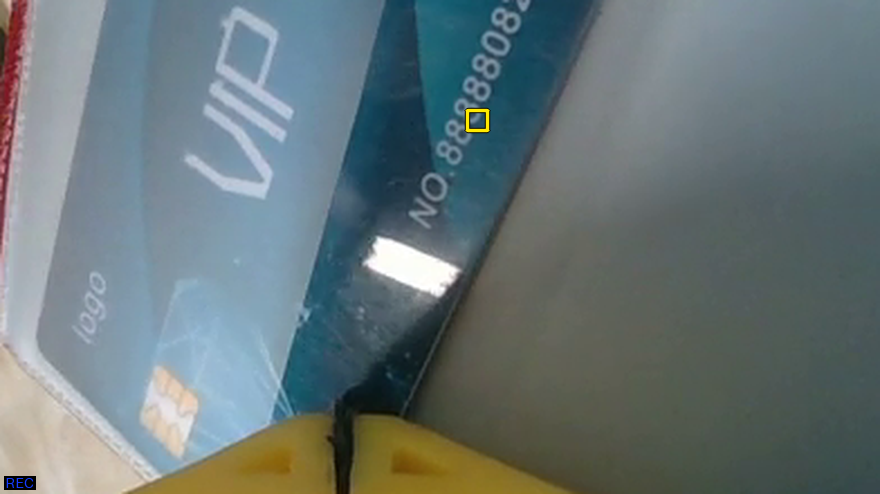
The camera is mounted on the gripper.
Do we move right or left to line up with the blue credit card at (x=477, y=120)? right
